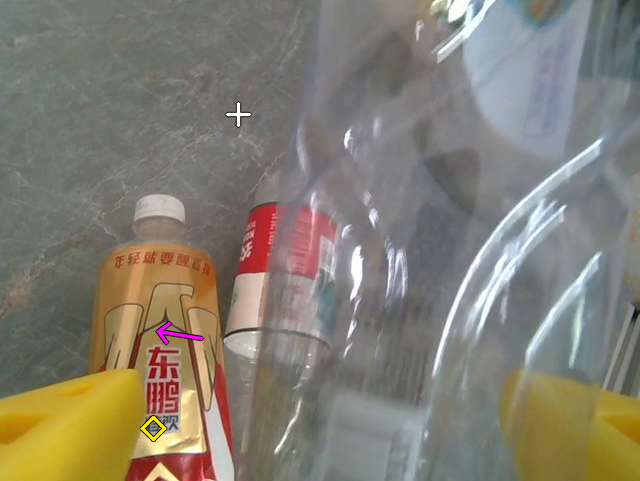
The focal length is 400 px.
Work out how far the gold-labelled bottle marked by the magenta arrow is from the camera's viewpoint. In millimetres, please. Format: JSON {"value_mm": 190}
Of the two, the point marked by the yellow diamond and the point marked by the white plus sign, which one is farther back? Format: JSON {"value": "point marked by the white plus sign"}
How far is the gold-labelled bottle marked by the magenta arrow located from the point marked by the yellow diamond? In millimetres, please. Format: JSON {"value_mm": 42}
